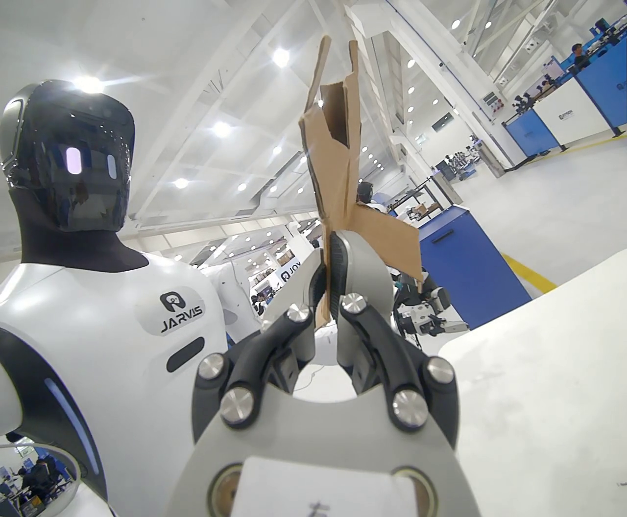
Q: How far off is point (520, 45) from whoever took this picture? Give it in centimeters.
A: Roughly 463.3 cm.
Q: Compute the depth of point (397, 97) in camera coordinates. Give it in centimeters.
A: About 596.2 cm.
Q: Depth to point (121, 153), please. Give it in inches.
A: Roughly 13.9 in.
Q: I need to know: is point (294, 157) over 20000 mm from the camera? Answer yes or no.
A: no
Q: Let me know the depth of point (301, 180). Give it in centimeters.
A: Approximately 673.0 cm.
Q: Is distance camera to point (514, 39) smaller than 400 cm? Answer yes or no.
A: no
